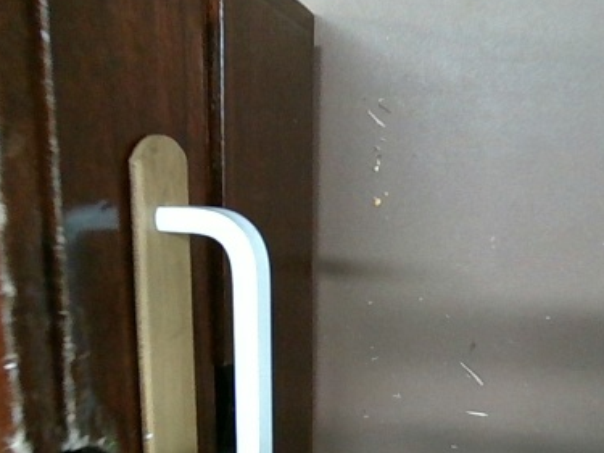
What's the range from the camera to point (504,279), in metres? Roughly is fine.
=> Close to 0.31 m.
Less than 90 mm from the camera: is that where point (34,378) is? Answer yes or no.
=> no
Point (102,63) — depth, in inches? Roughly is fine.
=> Maybe 7 in.
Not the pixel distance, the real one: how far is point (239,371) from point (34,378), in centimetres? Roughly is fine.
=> Roughly 6 cm in a straight line.
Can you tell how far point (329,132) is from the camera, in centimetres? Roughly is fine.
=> Looks like 34 cm.
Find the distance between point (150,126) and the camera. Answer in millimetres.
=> I'd say 191 mm.
